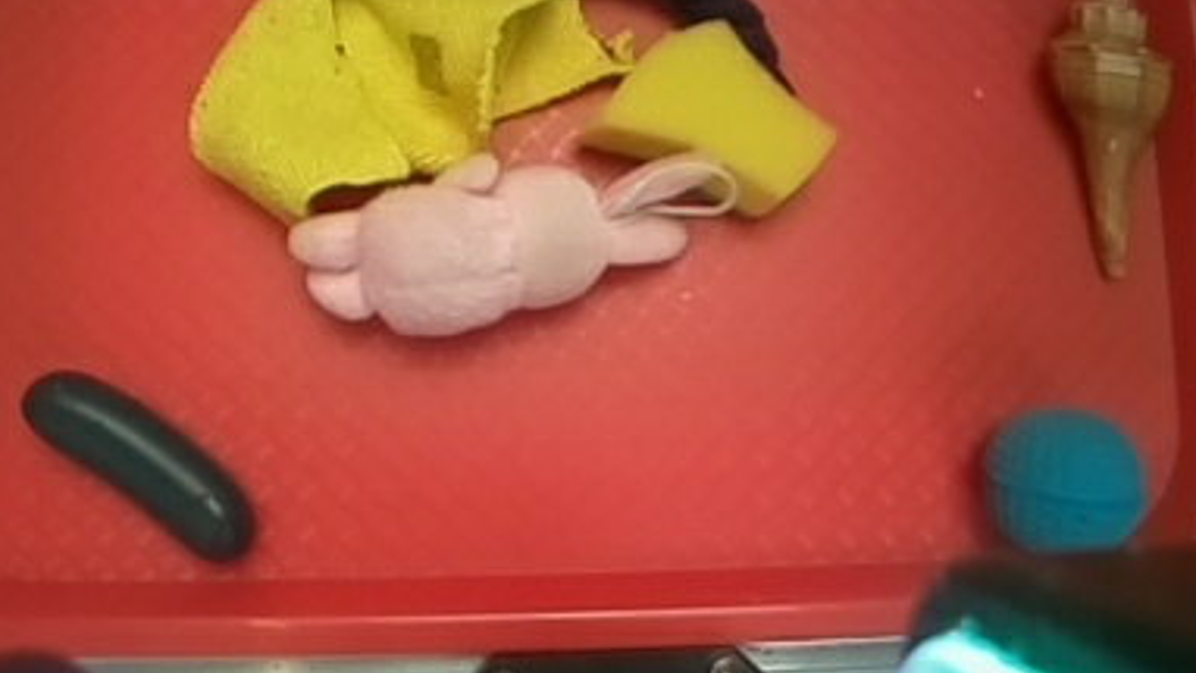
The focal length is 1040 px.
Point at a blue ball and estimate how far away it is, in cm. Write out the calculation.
Position in the image: (1059, 477)
Opposite edges: (984, 478), (1147, 478)
Size in the image = 1147 - 984 = 163 px
True size ~ 4.0 cm
Depth = focal length * true size / size in the image = 1040 * 4.0 / 163 = 25.5 cm
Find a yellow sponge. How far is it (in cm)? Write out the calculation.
Position in the image: (715, 117)
Opposite edges: (633, 69), (796, 191)
Size in the image = sqrt((796 - 633)**2 + (191 - 69)**2) = 204 px
True size ~ 5.3 cm
Depth = focal length * true size / size in the image = 1040 * 5.3 / 204 = 27.0 cm
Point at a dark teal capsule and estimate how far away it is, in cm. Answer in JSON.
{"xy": [142, 464], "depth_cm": 27.2}
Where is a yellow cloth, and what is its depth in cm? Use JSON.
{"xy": [349, 86], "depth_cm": 27.7}
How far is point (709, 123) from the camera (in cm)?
26.7
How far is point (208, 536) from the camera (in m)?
0.274
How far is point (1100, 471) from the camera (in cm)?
25.7
